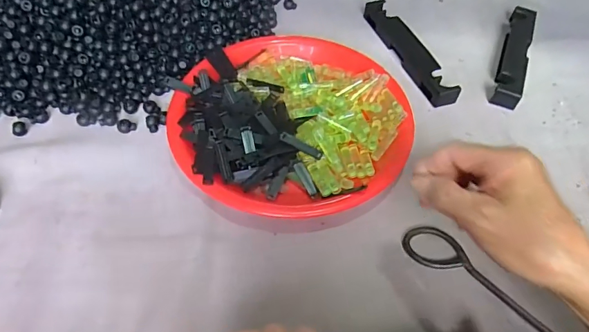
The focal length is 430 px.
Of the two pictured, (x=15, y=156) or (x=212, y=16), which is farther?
(x=212, y=16)

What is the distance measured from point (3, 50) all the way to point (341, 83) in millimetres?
392

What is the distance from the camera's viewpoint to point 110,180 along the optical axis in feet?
1.437

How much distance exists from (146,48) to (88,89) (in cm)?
8.2

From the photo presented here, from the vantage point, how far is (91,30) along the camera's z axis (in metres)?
0.502

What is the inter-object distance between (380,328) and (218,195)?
0.186 metres

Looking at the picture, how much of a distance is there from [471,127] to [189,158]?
0.324 meters

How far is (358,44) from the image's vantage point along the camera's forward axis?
1.936ft

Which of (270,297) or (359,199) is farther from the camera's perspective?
(359,199)

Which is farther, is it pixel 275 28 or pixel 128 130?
pixel 275 28

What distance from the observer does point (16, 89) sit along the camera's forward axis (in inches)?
19.11

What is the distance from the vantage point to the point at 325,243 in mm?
397

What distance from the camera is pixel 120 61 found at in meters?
0.503

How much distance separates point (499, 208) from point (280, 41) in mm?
363

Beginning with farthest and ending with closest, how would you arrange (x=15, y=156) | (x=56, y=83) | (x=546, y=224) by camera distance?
1. (x=56, y=83)
2. (x=15, y=156)
3. (x=546, y=224)

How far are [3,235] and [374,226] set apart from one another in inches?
13.57

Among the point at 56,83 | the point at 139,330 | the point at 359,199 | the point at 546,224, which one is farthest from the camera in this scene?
the point at 56,83

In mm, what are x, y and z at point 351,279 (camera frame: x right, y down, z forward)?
(50, 99, 374)

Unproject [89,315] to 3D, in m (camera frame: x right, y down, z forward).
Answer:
(-0.168, 0.123, 0.350)

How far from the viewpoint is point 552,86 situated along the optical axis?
539 mm

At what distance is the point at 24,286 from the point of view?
14.43 inches

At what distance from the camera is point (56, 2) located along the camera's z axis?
19.64 inches

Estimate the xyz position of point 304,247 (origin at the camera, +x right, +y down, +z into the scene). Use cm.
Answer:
(0.9, 7.6, 39.4)
